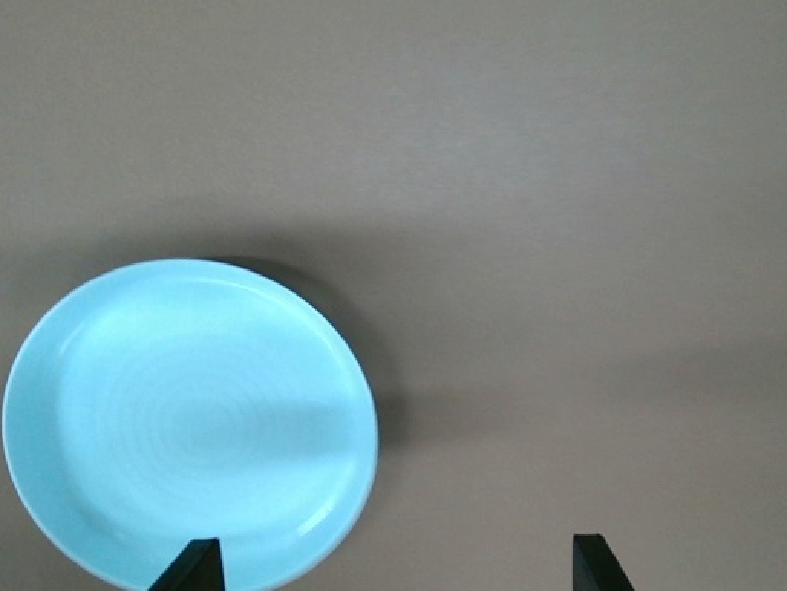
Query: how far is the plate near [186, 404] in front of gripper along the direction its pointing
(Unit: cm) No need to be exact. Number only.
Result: 15
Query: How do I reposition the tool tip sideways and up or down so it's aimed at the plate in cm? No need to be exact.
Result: 12 left, 0 up
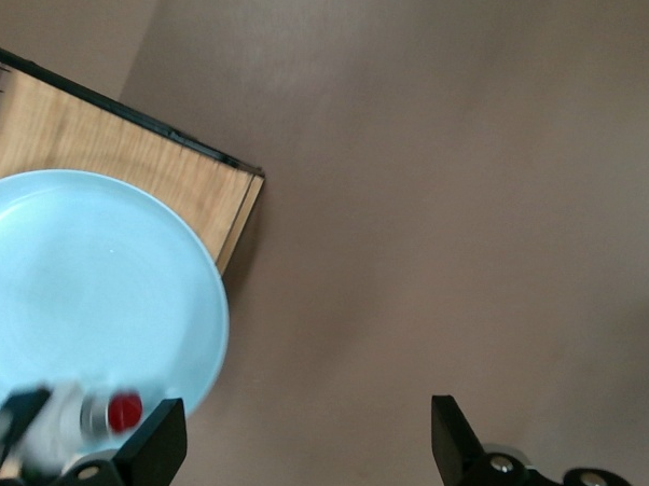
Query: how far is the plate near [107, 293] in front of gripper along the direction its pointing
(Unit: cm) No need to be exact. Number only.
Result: 11
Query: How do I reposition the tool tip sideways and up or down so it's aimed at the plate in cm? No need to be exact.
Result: 14 left, 2 up
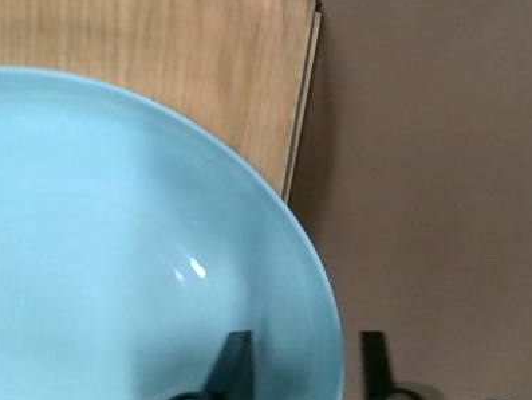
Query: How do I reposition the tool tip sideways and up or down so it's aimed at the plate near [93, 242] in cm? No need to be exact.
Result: 7 left, 4 up
